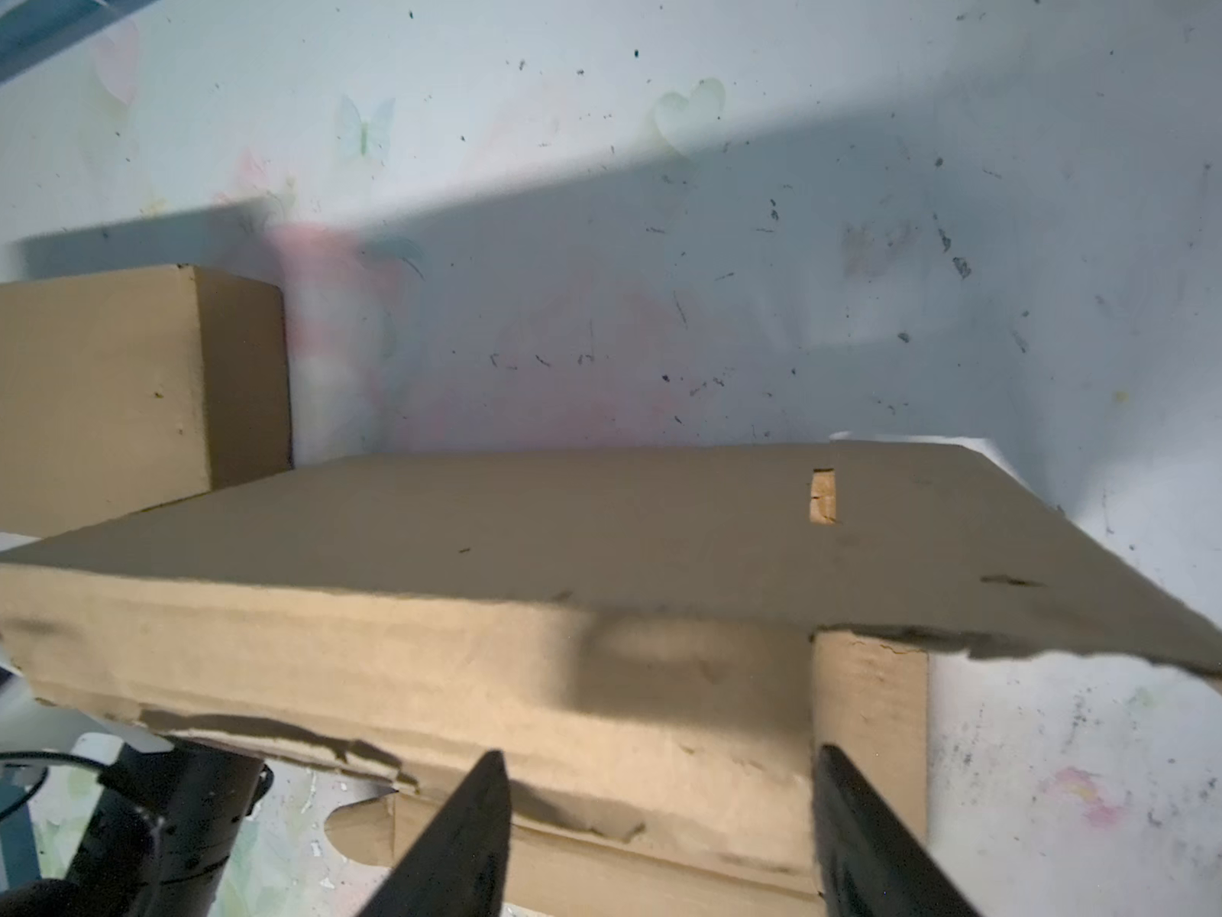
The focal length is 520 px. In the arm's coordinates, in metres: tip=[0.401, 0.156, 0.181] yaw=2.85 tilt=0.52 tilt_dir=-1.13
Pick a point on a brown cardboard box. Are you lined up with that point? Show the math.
Brown cardboard box: at (113, 380)
Where the gripper would land: (652, 767)
Gap right in the picture ≈ -0.390 m
Gap up in the picture ≈ 0.088 m
Picture right, in the arm's axes = (cos(yaw), sin(yaw)) = (cos(2.85), sin(2.85)) = (-0.958, 0.287)
Picture up, in the arm's axes = (-sin(yaw), cos(yaw)) = (-0.287, -0.958)
Move = gap right × picture right + gap up × picture up = -0.390 × (-0.958, 0.287) + 0.088 × (-0.287, -0.958) = (0.348, -0.196) m
New position = tip + move = (0.401, 0.156) + (0.348, -0.196) = (0.749, -0.040) m
Distance to move = √(0.348² + (-0.196)²) = 0.399 m
Lined up (within 0.02 m)? 0.399 ≥ 0.02, so no
